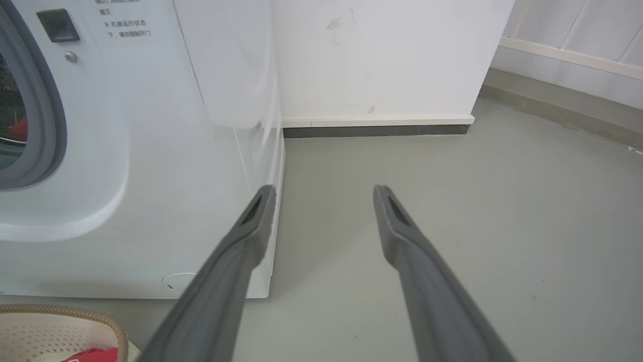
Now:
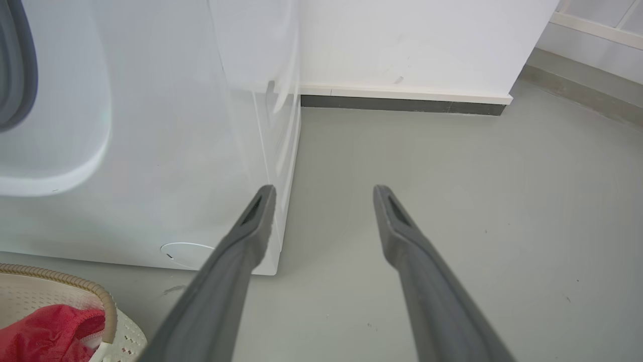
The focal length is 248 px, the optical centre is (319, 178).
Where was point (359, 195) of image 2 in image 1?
[343, 216]
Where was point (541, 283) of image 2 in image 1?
[511, 284]
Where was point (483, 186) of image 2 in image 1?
[454, 200]
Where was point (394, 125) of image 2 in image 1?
[371, 150]
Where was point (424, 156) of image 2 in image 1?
[399, 176]
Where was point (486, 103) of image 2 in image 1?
[452, 124]
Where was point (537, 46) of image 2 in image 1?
[495, 68]
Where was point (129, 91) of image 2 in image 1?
[145, 152]
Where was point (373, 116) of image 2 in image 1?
[352, 142]
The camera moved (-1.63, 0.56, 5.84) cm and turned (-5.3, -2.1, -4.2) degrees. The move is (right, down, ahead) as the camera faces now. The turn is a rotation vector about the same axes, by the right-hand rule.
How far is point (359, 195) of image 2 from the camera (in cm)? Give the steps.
Same point in image 1: (343, 216)
Lens distortion: small
Corrected for the turn = (343, 216) rotated by (5.3, 2.1, 4.2) degrees = (350, 195)
Parallax in x = 350 − 359 = -9 px, too small to triangulate
Depth by eye ≈ 59.6 cm
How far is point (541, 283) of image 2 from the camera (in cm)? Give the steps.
Same point in image 1: (511, 284)
Lens distortion: too large to triangulate
Depth by eye ≈ 45.3 cm
